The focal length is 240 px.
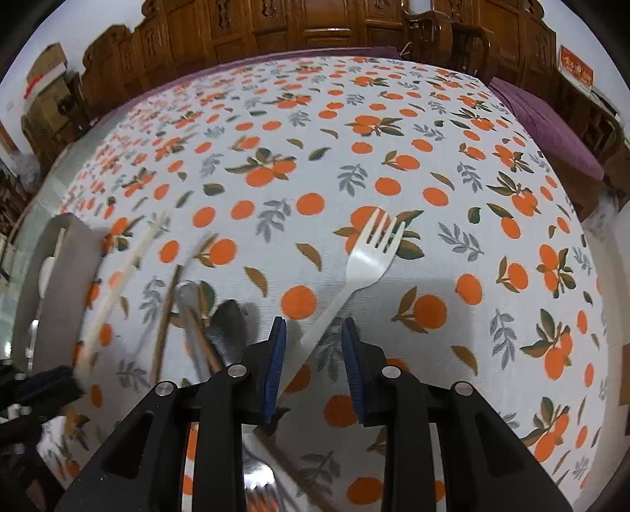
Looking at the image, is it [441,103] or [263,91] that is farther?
[263,91]

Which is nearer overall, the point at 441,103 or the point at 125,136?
the point at 441,103

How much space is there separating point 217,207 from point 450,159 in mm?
212

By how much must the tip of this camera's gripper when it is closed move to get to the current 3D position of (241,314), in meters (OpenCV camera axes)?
(-0.044, -0.008, 0.010)

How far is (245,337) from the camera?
0.13 metres

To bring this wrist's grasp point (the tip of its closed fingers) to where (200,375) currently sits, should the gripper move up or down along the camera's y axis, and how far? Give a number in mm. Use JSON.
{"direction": "down", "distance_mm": 30}

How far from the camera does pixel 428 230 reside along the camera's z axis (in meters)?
0.15

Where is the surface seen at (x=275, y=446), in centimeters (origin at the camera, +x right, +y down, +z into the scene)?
(-2.1, 9.9, 10.5)

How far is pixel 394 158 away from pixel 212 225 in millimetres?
163

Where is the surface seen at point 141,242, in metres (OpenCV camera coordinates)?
(-0.155, -0.021, 0.179)

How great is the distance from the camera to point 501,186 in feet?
0.55

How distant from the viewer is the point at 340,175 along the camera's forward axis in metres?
0.18

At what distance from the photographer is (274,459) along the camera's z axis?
0.10 metres

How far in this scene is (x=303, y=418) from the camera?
11.1cm

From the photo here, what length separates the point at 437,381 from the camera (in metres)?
0.11

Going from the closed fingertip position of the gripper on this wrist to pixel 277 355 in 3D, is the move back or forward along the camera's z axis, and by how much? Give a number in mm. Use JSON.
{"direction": "back", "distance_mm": 38}

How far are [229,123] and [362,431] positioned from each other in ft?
1.07

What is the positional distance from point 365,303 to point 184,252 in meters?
0.14

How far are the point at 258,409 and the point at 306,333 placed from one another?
7.2cm

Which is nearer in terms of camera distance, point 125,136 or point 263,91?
point 263,91

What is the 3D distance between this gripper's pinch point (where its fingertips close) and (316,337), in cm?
0.4

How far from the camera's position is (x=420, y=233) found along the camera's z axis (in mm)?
153

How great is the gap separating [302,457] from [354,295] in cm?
9.9

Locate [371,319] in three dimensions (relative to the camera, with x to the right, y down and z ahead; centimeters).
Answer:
(3.3, 3.0, 13.2)

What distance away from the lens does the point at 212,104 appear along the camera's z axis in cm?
29.2

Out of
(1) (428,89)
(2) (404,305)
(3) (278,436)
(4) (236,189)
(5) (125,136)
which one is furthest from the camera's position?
(5) (125,136)

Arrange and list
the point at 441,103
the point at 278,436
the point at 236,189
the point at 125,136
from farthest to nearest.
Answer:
1. the point at 125,136
2. the point at 441,103
3. the point at 236,189
4. the point at 278,436
